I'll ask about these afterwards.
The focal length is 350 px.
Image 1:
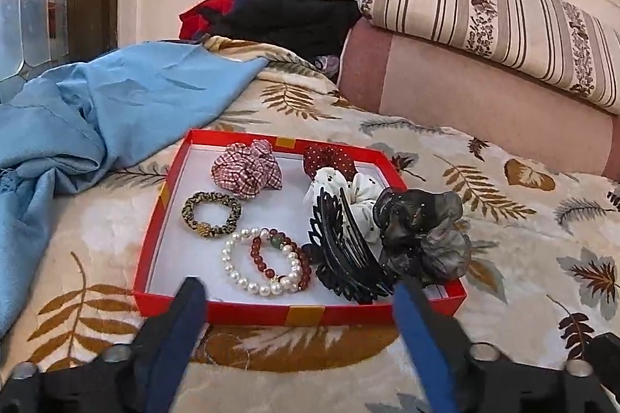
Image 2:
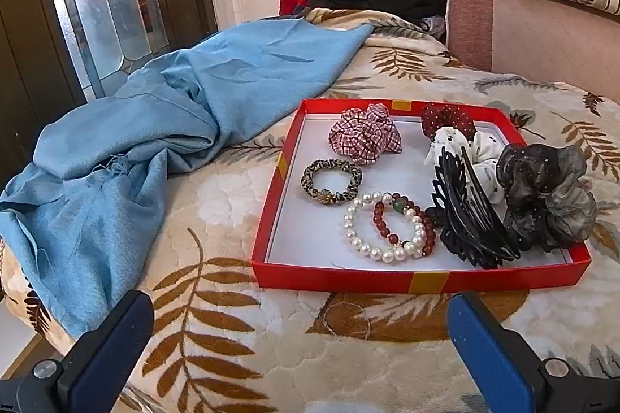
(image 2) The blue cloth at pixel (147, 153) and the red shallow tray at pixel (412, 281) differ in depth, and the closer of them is the red shallow tray.
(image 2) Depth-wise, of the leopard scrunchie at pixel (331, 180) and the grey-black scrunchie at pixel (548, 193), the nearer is the grey-black scrunchie.
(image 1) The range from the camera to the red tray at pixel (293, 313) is 23.4 centimetres.
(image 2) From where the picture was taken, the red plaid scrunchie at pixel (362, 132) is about 33.8 centimetres away.
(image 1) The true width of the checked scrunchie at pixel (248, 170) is 7.2 centimetres.
